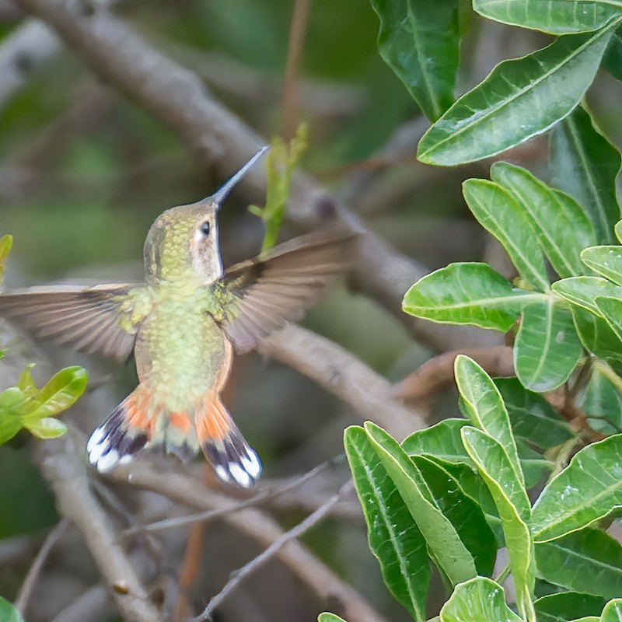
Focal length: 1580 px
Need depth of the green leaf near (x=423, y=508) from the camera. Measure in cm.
34.9 cm.
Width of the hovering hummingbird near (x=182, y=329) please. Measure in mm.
87 mm.
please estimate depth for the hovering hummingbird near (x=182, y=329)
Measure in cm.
42.1 cm.
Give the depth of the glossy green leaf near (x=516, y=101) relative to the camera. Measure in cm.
39.5 cm.
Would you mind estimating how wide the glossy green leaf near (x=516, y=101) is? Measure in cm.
2.0 cm.
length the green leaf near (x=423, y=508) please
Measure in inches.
1.6 in.
